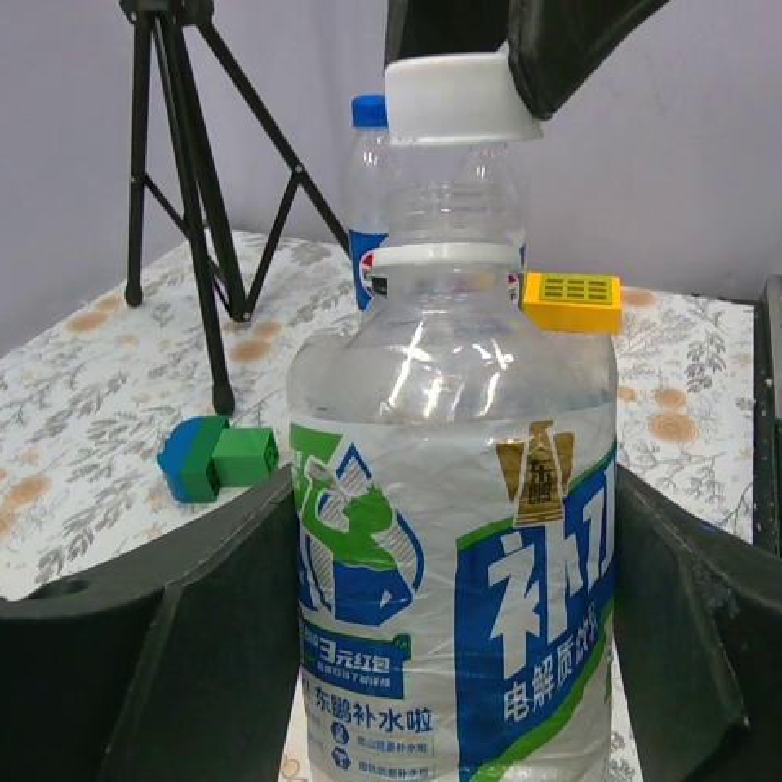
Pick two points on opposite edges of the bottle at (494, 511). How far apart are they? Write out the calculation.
Actual size ≈ 5.7 cm
Edge pixels: (299, 511), (613, 511)
Size in pixels = 613 − 299 = 314 px
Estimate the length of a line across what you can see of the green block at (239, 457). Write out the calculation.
Actual size ≈ 4.6 cm
Edge pixels: (213, 457), (278, 457)
Size in pixels = 278 − 213 = 65 px
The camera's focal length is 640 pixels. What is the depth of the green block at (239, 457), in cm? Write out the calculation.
Distance = focal length × actual size ÷ size in pixels = 640 × 4.6 ÷ 65 = 45.3 cm
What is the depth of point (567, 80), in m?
0.117
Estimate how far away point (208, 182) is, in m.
0.571
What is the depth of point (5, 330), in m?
0.657
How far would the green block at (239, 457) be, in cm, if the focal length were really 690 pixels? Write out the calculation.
Distance = focal length × actual size ÷ size in pixels = 690 × 4.6 ÷ 65 = 48.8 cm
